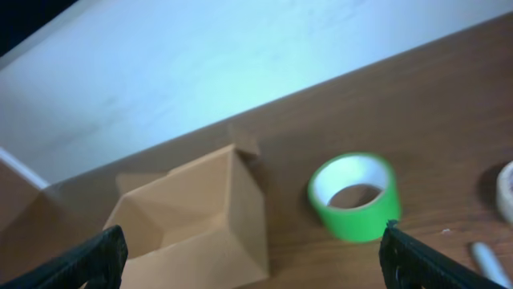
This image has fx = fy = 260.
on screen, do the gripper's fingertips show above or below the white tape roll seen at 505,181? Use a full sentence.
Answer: In the picture, the gripper's fingertips are below the white tape roll seen at 505,181.
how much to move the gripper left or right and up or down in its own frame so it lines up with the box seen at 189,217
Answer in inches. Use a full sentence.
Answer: The in-plane displacement from the gripper axis to the box seen at 189,217 amounts to 4.2 inches left and 8.3 inches down.
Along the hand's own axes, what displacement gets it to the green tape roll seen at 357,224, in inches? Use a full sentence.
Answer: Using the gripper's own axes, the move from the fingertips to the green tape roll seen at 357,224 is 4.0 inches right, 4.4 inches down and 5.2 inches forward.
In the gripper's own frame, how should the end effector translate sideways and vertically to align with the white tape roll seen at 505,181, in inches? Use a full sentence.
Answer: The in-plane displacement from the gripper axis to the white tape roll seen at 505,181 amounts to 9.0 inches right and 2.3 inches down.
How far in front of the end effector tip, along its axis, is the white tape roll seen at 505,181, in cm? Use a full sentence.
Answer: The gripper's remaining advance to be level with the white tape roll seen at 505,181 is 13.0 centimeters.
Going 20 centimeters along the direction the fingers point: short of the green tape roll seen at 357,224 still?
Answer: nope
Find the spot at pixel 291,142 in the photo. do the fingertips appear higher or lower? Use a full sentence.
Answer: The fingertips are lower in the photo.
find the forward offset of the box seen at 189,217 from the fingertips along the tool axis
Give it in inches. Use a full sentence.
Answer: Depth-wise, along the approach, the box seen at 189,217 lies in front of the fingers by 10.2 inches.
